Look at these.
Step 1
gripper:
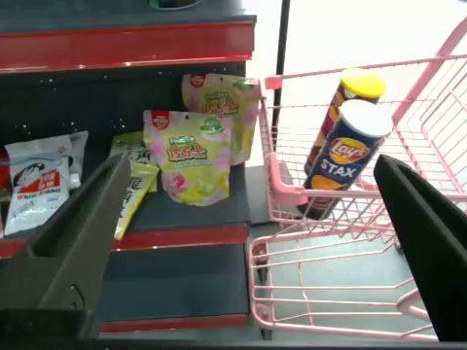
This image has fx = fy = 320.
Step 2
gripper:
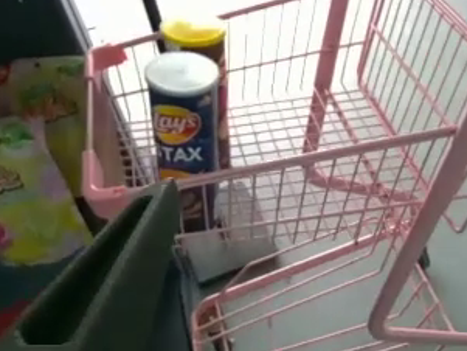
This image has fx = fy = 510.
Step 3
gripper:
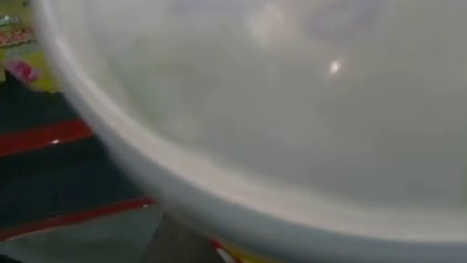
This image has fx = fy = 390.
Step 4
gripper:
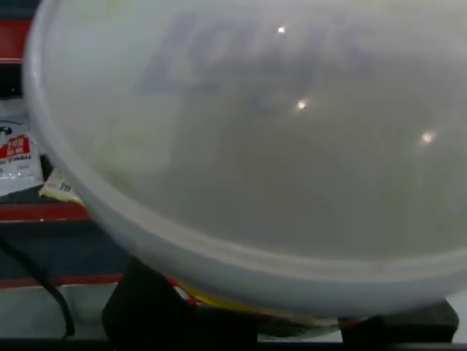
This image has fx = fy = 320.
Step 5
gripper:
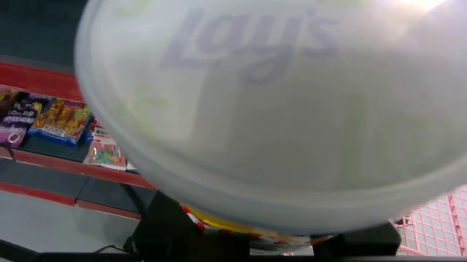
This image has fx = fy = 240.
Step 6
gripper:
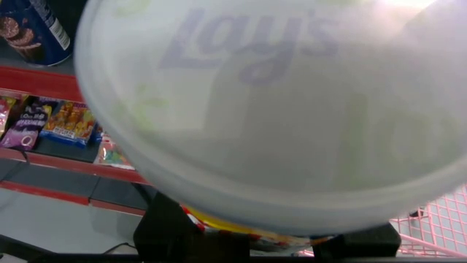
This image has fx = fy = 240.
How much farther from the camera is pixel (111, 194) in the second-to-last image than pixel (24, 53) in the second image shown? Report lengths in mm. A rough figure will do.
234 millimeters
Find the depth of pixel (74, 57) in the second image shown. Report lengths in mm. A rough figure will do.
793 millimeters
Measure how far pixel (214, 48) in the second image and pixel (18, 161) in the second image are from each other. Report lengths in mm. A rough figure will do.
289 millimeters
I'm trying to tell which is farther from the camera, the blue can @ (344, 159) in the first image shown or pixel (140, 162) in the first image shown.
Pixel (140, 162) in the first image shown
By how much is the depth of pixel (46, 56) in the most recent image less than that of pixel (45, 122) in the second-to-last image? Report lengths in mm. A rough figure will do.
422 millimeters
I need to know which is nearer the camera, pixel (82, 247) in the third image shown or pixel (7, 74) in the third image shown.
Pixel (7, 74) in the third image shown
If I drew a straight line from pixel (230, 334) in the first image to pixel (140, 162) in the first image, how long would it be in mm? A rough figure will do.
619 millimeters
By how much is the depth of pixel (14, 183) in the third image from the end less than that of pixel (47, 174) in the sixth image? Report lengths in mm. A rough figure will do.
459 millimeters
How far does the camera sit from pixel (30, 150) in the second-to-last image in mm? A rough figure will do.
714 millimeters
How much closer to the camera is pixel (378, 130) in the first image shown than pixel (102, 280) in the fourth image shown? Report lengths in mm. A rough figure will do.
595 millimeters
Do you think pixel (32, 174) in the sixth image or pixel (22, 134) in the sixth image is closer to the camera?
Pixel (22, 134) in the sixth image
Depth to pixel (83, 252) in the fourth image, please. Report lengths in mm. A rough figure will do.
1008 millimeters
